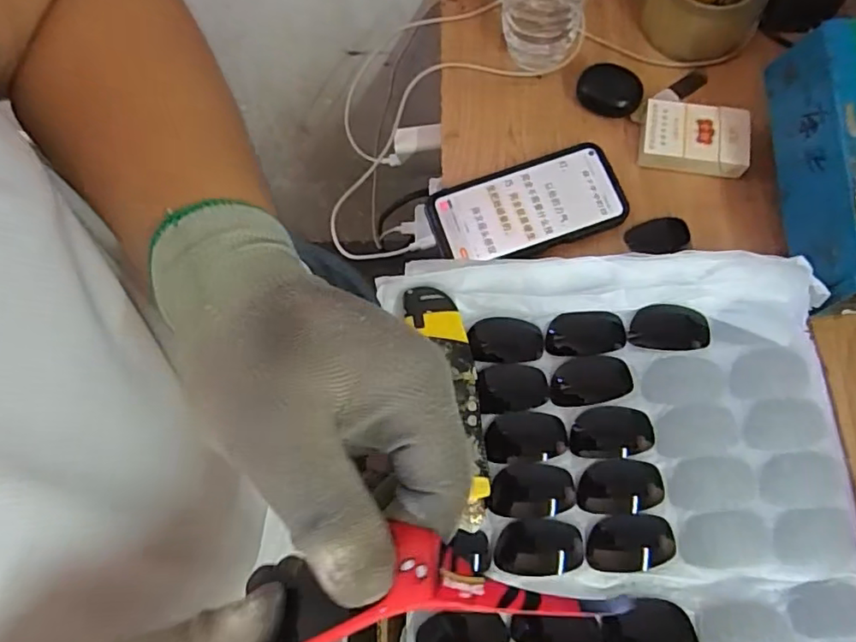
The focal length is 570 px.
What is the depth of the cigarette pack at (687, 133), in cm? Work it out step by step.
Edge pixels: (640, 135), (751, 148)
Actual size across the view ≈ 9.7 cm
Size in pixels = sqrt((751 - 640)^2 + (148 - 135)^2) = 112 px
Distance = focal length * actual size / size in pixels = 570 * 9.7 / 112 = 49.4 cm
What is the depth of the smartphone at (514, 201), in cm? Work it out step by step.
Edge pixels: (435, 240), (617, 179)
Actual size across the view ≈ 16.7 cm
Size in pixels = sqrt((617 - 435)^2 + (240 - 179)^2) = 192 px
Distance = focal length * actual size / size in pixels = 570 * 16.7 / 192 = 49.6 cm
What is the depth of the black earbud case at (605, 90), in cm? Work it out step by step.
Edge pixels: (575, 90), (644, 90)
Actual size across the view ≈ 6.2 cm
Size in pixels = 644 - 575 = 69 px
Distance = focal length * actual size / size in pixels = 570 * 6.2 / 69 = 51.2 cm
